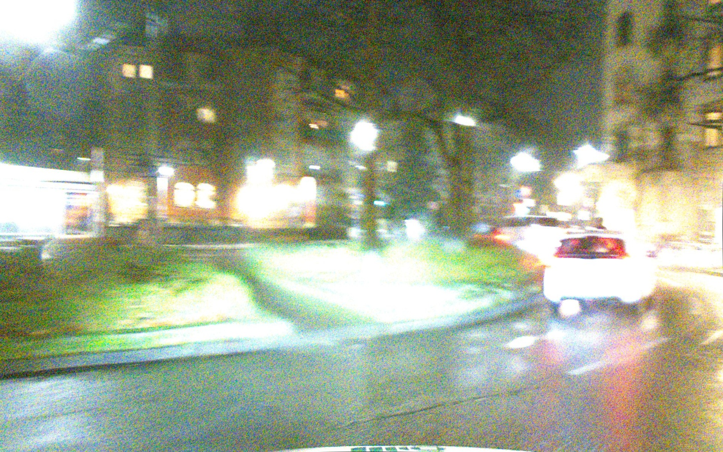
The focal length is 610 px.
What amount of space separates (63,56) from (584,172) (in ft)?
117

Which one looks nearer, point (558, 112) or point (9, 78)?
point (9, 78)

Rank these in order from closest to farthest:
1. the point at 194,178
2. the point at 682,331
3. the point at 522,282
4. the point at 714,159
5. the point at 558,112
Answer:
1. the point at 682,331
2. the point at 522,282
3. the point at 558,112
4. the point at 714,159
5. the point at 194,178

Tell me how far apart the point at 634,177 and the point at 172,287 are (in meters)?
35.0

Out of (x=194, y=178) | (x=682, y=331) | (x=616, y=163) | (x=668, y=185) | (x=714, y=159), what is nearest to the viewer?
(x=682, y=331)

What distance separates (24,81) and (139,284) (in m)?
4.26

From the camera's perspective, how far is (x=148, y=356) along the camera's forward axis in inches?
266

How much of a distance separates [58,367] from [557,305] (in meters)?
8.22

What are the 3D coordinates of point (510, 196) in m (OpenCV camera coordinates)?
(9.60, -1.62, 40.73)

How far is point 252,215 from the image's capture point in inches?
2344

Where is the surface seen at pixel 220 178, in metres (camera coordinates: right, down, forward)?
(-14.44, -4.08, 59.81)

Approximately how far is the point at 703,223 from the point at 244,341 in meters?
31.7

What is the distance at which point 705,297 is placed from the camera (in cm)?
1367

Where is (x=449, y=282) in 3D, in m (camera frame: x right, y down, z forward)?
(1.78, 1.25, 13.15)

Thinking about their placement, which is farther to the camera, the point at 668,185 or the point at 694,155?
the point at 668,185

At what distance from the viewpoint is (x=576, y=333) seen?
35.6 feet

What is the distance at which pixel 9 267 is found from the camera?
854 cm

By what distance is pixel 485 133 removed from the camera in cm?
1716

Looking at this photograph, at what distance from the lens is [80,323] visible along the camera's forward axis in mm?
6880

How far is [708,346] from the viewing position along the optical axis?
25.9ft

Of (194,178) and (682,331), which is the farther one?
(194,178)

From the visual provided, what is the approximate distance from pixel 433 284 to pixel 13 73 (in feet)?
28.6

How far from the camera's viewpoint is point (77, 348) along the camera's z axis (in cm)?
645
